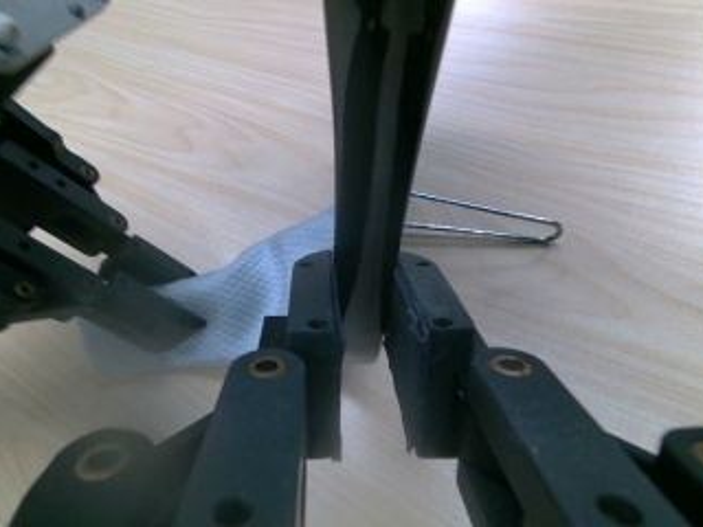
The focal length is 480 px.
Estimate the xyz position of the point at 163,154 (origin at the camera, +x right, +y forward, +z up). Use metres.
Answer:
(-0.114, 0.283, 0.066)

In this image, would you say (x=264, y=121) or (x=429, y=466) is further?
(x=264, y=121)

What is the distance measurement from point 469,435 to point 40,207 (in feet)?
0.528

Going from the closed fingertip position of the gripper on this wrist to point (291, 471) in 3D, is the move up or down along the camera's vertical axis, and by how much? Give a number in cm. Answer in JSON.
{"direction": "down", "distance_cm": 1.6}

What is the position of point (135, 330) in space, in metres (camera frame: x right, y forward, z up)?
(-0.078, 0.168, -0.024)

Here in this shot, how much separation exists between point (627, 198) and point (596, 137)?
40 millimetres

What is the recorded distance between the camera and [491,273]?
8.01 inches

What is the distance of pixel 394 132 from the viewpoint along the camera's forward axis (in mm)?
70

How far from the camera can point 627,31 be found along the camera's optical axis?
0.924 ft

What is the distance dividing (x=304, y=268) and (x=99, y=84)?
1.094 ft

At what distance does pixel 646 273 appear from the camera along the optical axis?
19.4 centimetres

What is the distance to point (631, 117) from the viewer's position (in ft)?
0.796

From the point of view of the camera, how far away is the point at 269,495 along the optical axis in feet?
0.158

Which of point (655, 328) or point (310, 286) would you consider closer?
point (310, 286)

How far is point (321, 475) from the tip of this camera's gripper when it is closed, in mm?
87

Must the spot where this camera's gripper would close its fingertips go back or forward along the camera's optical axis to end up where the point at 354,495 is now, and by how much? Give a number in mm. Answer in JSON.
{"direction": "forward", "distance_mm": 49}

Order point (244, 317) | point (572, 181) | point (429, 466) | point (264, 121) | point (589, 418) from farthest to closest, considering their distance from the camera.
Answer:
point (264, 121) > point (572, 181) > point (244, 317) > point (429, 466) > point (589, 418)

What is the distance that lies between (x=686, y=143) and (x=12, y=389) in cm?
32.6

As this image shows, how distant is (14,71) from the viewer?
11.1cm

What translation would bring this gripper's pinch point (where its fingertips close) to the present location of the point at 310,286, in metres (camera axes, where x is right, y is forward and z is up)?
(-0.009, -0.023, 0.002)

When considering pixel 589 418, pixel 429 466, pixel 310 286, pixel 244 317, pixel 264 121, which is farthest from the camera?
pixel 264 121

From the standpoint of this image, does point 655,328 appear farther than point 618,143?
No

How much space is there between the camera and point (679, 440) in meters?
0.059

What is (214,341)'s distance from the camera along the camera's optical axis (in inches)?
7.38

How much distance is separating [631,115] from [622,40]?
0.211 feet

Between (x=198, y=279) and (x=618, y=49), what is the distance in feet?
0.848

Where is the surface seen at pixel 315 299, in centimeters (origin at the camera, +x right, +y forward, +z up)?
(-0.7, 8.4, -0.6)
